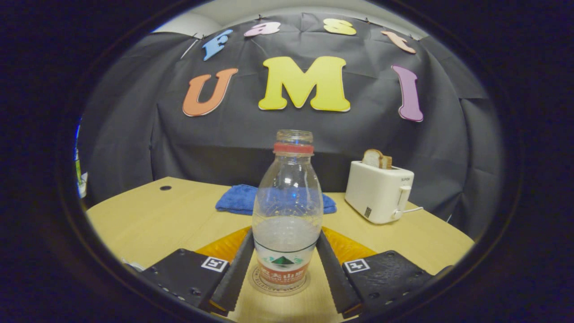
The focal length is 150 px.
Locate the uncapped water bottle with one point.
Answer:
(287,215)

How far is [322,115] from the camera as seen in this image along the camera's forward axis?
19.55 inches

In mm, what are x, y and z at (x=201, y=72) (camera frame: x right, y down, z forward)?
(-547, -658, 580)

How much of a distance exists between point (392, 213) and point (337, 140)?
0.34 m

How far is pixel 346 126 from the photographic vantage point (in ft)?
1.58

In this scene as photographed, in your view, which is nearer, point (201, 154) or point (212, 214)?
point (212, 214)

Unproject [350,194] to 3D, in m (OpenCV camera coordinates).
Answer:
(0.219, 0.118, 0.462)

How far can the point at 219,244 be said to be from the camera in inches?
3.57

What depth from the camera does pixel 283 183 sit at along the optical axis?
0.341ft

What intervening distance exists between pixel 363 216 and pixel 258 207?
0.38 meters

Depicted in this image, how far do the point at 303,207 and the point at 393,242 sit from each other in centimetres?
31.0

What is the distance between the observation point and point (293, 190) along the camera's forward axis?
0.335ft

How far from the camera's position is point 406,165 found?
0.46m

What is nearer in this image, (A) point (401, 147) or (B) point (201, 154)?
(A) point (401, 147)

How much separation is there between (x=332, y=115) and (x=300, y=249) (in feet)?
1.67

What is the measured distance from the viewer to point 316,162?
534mm

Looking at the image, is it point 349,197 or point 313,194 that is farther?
point 349,197

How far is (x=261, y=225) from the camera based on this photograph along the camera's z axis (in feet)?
0.34
